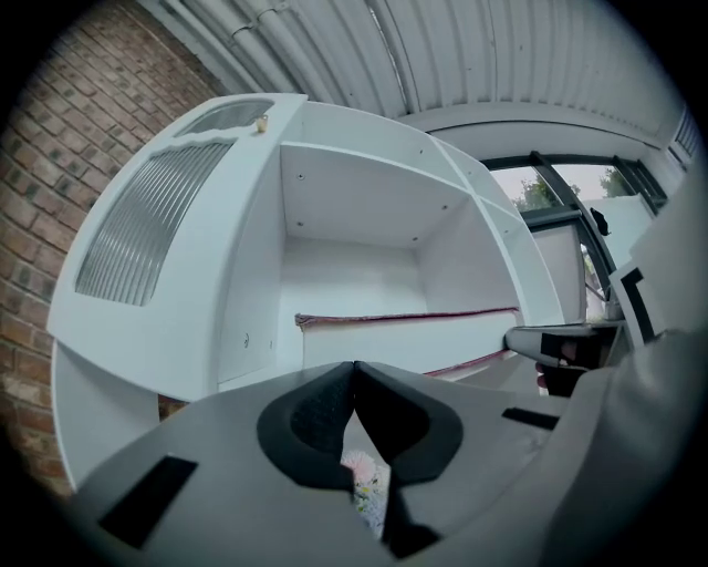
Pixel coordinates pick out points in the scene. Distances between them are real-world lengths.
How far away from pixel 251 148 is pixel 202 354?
9.67 inches

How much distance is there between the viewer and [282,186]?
0.938 feet

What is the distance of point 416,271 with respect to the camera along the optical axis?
1.650 ft

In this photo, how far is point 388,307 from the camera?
0.435 metres

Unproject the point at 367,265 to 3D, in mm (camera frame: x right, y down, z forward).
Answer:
(43, -46, 468)

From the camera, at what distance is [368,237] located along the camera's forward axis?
0.461 metres

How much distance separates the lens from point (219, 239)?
115 mm

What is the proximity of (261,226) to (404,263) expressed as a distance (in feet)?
1.358

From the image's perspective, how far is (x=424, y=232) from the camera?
445 millimetres

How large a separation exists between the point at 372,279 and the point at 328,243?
0.160m

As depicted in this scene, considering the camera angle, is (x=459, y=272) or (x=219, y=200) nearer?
(x=219, y=200)

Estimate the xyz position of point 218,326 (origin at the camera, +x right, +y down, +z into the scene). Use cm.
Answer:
(-9.6, 3.2, 9.9)

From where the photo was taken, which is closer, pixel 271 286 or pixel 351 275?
pixel 271 286

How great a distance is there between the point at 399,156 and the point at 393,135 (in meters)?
0.083

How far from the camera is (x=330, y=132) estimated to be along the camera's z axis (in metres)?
0.436

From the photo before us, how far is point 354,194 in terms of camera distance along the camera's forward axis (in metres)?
0.323

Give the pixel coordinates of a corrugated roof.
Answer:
[466, 55]

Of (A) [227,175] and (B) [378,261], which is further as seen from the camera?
(B) [378,261]
